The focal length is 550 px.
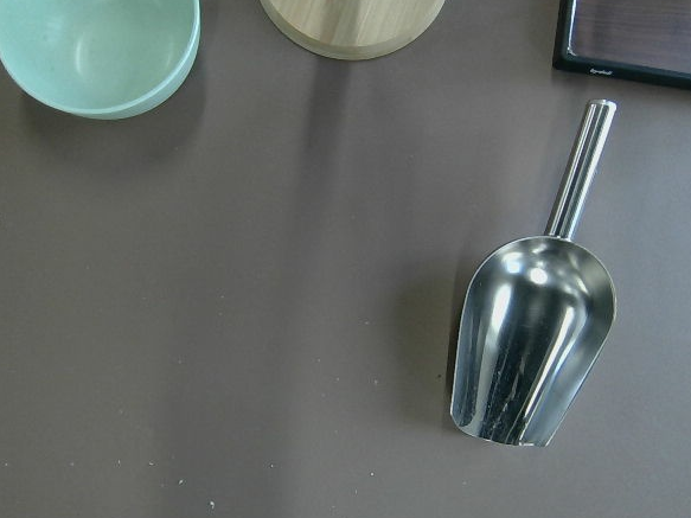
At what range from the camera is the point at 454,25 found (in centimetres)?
41.9

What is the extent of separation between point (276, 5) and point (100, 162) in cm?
17.5

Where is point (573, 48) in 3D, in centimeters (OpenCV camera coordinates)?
(16.9, -15.7, 41.0)

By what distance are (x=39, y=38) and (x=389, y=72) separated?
0.810 ft

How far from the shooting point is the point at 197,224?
399 mm

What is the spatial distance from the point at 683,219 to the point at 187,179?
36.6 centimetres

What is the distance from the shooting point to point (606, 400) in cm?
39.1

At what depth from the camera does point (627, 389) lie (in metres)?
0.39

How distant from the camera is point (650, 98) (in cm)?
41.5

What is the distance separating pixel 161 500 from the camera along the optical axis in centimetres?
37.8

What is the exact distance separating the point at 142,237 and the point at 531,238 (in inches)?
10.68

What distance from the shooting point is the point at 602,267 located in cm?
35.2

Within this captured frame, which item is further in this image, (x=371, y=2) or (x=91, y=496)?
(x=371, y=2)

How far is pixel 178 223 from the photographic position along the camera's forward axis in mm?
399

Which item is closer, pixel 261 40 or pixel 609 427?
pixel 609 427

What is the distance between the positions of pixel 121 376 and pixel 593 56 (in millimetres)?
416

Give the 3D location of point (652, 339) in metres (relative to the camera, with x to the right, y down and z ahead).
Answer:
(0.221, 0.058, 0.396)

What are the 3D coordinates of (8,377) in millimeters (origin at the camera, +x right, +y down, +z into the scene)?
(-239, 84, 385)

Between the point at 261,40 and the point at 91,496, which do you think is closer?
the point at 91,496

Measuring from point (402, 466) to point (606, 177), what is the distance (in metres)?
0.26

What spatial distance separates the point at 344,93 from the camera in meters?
0.41
